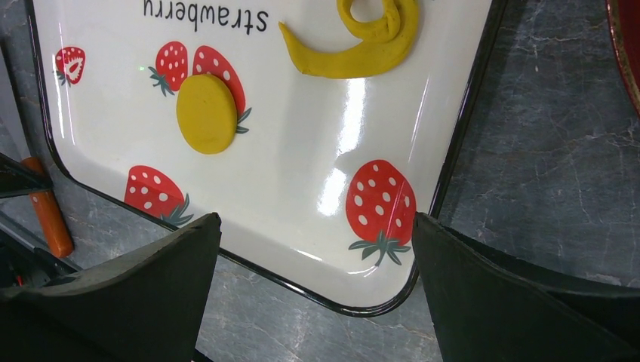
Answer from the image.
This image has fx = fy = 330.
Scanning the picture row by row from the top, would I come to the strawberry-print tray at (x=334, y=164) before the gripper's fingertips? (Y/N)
Y
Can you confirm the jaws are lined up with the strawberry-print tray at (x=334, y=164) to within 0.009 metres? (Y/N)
N
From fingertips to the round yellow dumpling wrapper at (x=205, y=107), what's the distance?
approximately 0.123 metres
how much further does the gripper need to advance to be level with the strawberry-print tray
approximately 0.051 metres
